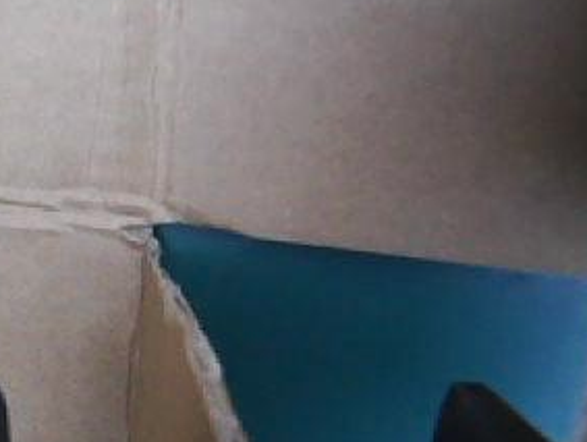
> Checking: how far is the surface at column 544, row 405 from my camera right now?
6.3 inches
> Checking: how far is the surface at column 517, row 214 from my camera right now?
6.1 inches
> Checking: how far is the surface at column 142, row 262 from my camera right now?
6.3 inches
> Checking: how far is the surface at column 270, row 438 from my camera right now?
6.3 inches
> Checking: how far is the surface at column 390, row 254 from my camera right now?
6.2 inches
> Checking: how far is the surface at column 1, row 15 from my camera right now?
6.1 inches
